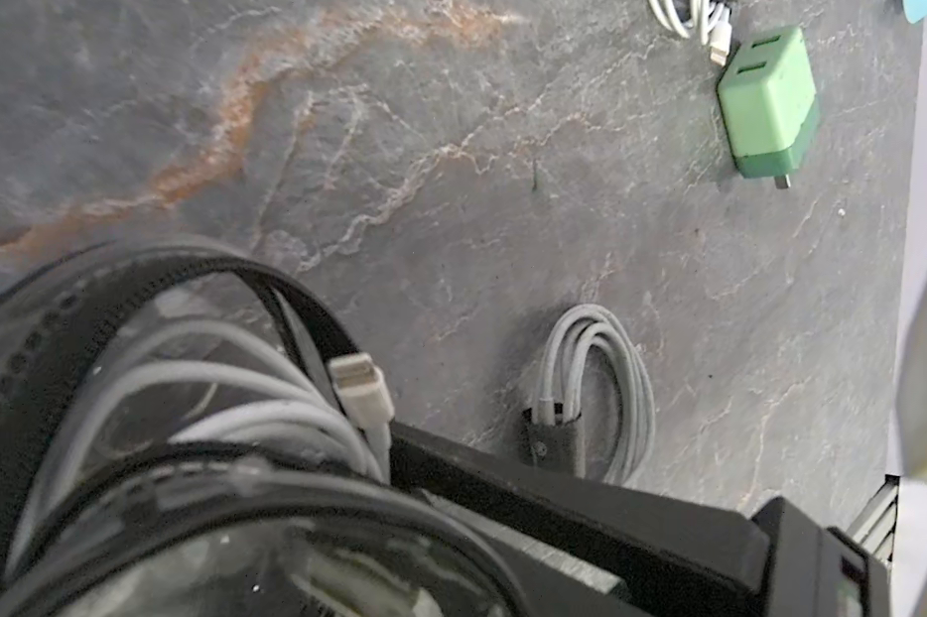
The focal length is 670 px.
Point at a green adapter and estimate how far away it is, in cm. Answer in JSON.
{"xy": [768, 94], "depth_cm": 27.8}
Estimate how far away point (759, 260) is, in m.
0.35
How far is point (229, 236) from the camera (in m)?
0.14
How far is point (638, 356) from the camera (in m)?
0.25
